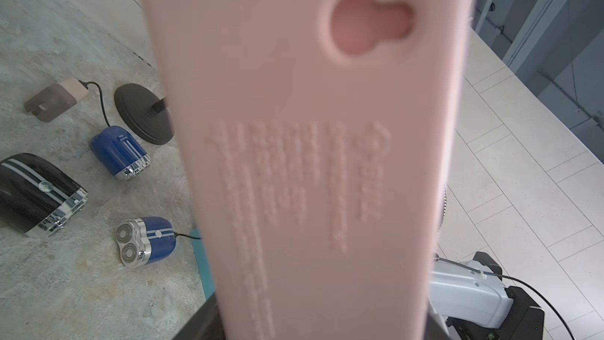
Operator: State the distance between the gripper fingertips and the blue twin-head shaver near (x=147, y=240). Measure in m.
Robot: ~0.295 m
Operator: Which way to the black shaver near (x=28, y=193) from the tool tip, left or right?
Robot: left
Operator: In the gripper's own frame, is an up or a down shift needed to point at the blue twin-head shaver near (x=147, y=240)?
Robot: down
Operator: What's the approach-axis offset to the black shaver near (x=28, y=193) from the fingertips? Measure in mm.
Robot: ~119 mm
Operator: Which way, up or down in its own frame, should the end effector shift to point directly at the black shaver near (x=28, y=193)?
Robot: down
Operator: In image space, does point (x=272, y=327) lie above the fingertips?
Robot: no
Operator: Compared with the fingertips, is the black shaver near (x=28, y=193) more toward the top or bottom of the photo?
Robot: top
